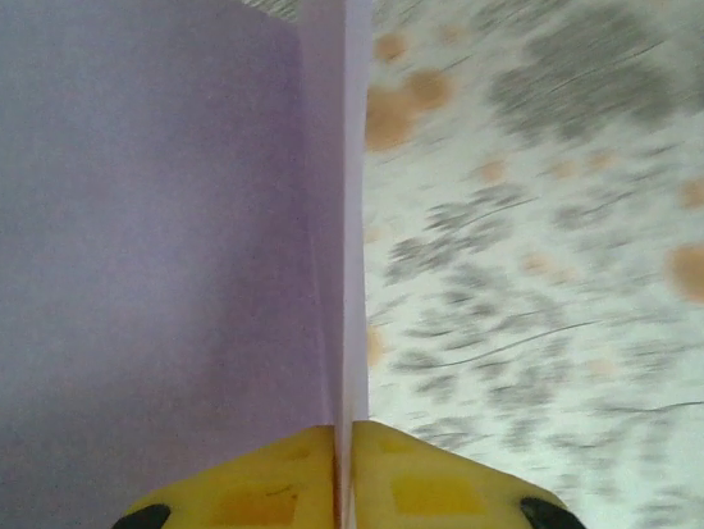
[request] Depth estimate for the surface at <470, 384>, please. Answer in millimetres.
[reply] around 270 mm
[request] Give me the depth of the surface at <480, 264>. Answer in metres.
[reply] around 0.292 m
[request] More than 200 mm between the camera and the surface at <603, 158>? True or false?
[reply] true
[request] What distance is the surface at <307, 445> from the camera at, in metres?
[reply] around 0.081 m
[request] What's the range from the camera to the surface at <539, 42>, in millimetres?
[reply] around 350 mm
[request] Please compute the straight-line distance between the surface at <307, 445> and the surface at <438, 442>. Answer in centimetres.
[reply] around 19.5 cm
